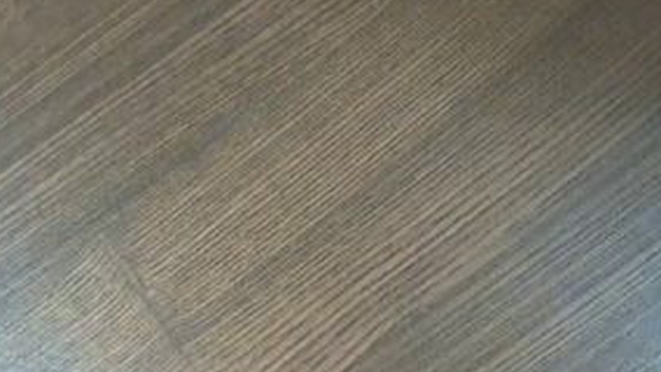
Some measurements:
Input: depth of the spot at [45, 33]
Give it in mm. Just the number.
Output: 301
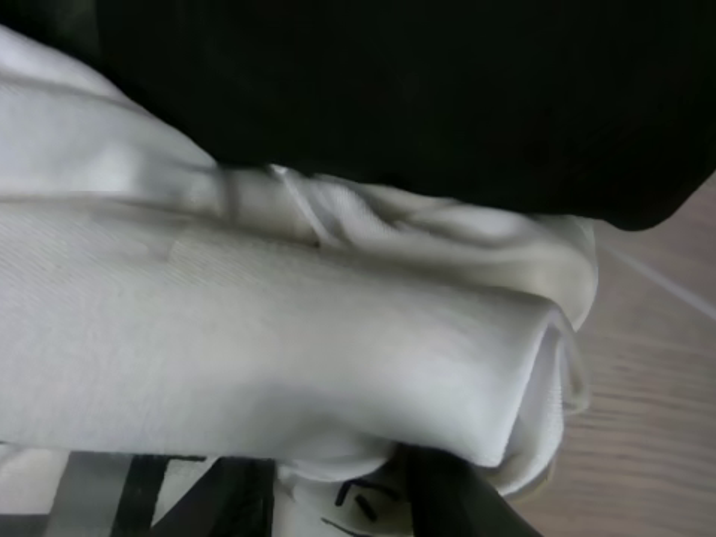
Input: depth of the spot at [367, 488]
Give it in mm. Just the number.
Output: 89
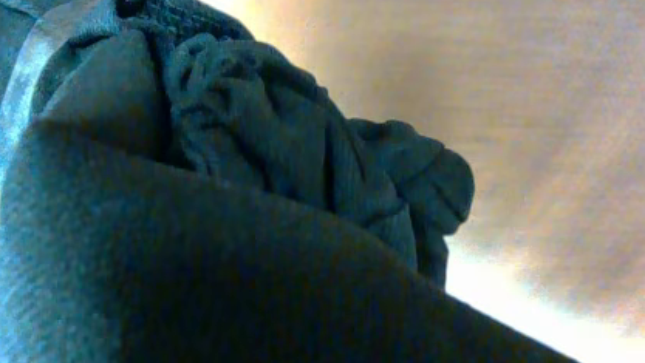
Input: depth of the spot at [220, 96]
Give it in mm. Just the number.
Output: 78
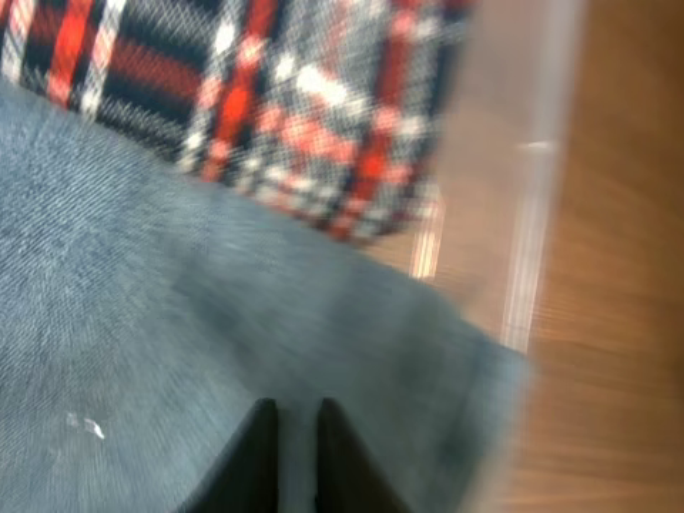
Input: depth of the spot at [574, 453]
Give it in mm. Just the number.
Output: 371
